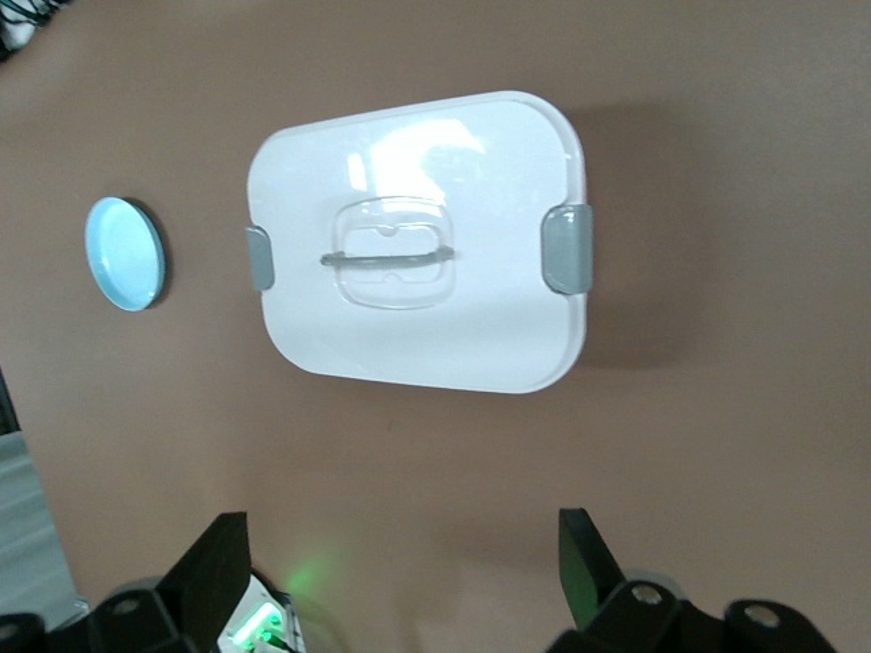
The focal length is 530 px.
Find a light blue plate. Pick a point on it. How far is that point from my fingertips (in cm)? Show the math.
Where the fingertips would meet: pixel (403, 520), depth ≈ 16.4 cm
Light blue plate: pixel (123, 241), depth ≈ 87.4 cm
Forward = object depth - fingertip depth = 87.4 - 16.4 = 71.0 cm
Right of the fingertips ≈ -51.6 cm
Down from the fingertips ≈ -20.6 cm
Total distance = √(forward² + right² + down²) = √(71.0² + (-51.6)² + (-20.6)²) = 90.2 cm
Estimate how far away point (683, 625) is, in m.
0.098
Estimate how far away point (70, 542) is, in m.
1.227
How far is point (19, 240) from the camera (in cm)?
102.9
